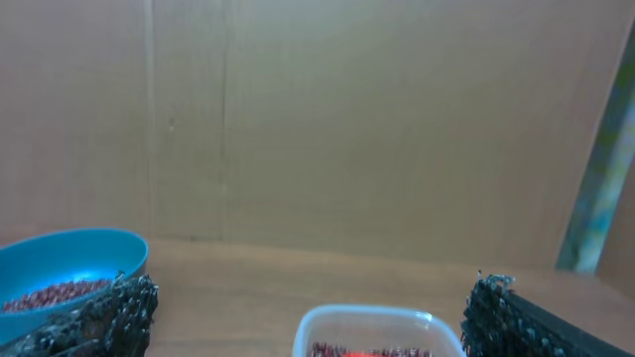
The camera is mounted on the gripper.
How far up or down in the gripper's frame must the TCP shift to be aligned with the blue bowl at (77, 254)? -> Down 189 mm
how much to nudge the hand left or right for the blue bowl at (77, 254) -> Left 306 mm
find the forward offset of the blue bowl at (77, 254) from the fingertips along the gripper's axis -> 258 mm
